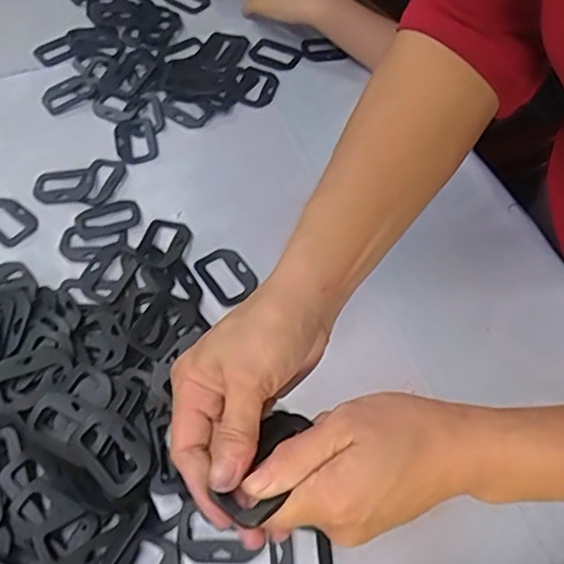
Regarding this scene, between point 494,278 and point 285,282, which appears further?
point 494,278

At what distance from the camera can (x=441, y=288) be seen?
55.6 cm

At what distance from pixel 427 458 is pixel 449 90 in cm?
20.8

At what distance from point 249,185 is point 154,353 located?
0.215 metres

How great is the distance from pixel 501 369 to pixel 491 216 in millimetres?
150

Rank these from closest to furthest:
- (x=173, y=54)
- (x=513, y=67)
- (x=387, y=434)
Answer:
1. (x=387, y=434)
2. (x=513, y=67)
3. (x=173, y=54)

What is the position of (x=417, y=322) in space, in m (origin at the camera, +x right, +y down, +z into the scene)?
(0.122, 0.036, 0.546)

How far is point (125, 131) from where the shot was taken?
0.672 m

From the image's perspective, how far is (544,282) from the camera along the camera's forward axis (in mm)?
546

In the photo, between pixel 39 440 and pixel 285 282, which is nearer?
pixel 285 282

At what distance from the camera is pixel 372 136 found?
342 mm

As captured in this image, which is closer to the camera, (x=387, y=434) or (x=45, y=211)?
(x=387, y=434)

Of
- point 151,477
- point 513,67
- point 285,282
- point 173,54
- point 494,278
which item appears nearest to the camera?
point 285,282

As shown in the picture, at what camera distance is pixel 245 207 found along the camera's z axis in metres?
0.610

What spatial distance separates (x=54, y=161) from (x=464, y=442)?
53.8cm

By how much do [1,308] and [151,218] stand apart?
0.533 feet

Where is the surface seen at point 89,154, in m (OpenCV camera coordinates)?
(-0.209, -0.139, 0.665)

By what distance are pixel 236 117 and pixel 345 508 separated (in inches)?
20.03

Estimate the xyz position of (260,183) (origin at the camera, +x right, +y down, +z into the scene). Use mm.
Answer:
(-22, -102, 631)

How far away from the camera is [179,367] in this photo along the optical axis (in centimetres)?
31.9

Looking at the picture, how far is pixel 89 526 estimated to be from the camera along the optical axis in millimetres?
433

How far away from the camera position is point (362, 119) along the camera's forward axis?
356 millimetres

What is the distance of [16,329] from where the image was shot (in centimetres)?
50.2
